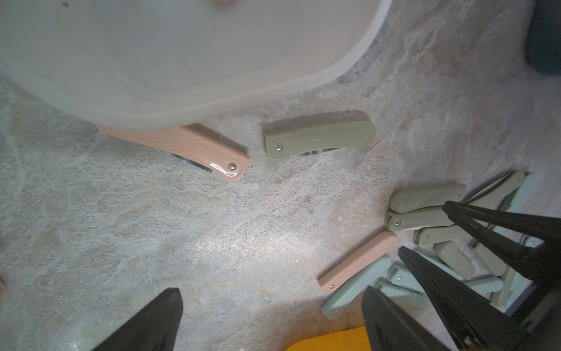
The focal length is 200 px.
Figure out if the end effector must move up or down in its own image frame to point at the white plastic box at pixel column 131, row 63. up
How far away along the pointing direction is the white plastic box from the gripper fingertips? approx. 0.071 m
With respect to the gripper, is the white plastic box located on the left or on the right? left
